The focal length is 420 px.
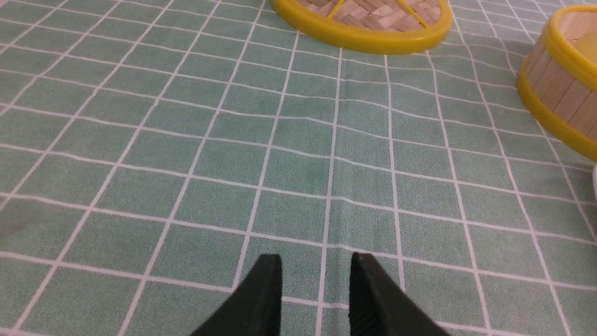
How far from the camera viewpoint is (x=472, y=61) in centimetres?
45.4

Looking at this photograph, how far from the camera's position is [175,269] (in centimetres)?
22.8

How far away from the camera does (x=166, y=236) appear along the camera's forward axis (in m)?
0.242

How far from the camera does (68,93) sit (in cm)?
31.6

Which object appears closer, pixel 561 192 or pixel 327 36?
pixel 561 192

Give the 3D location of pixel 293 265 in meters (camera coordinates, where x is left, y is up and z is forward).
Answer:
(0.004, -0.053, 0.242)

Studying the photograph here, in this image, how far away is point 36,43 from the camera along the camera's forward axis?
1.161ft

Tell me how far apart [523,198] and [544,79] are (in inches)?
5.59

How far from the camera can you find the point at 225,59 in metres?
0.380

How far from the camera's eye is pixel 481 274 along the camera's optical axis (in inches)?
10.25

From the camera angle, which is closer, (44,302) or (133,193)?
(44,302)

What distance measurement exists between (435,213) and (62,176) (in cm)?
24.2

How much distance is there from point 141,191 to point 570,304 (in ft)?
0.887

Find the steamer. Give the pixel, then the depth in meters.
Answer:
[559, 88], 0.372 meters

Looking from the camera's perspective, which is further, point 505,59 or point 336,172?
point 505,59

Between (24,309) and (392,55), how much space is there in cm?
36.9

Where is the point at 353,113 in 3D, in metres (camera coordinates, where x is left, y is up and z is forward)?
(-0.044, 0.050, 0.352)

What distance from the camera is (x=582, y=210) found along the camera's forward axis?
315 mm
